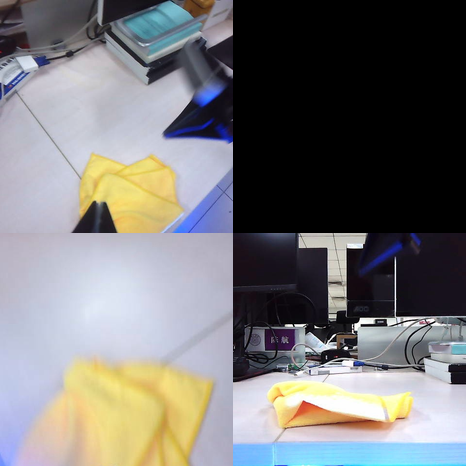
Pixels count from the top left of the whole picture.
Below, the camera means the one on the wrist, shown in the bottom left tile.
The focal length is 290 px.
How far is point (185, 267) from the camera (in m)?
0.378
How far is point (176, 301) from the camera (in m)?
0.360
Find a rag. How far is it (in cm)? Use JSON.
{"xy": [132, 430], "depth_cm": 29.4}
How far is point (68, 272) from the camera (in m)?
0.394
